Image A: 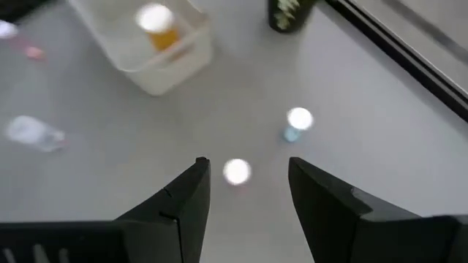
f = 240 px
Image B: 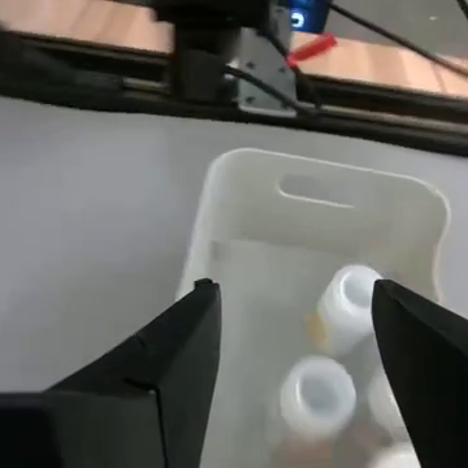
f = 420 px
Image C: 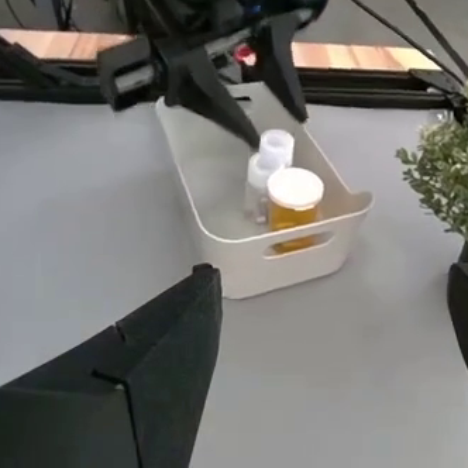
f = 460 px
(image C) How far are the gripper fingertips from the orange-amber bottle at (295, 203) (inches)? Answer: About 10 inches.
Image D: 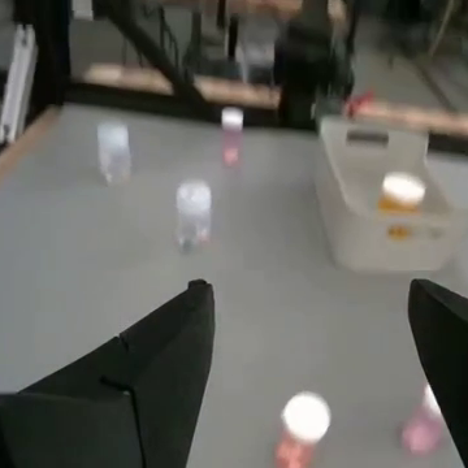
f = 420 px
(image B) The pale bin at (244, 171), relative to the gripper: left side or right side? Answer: Left.
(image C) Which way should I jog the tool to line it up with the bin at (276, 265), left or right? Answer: Left.
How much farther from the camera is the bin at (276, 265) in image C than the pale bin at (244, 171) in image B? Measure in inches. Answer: 4 inches.
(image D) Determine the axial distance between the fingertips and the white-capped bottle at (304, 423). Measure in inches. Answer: About 3 inches.
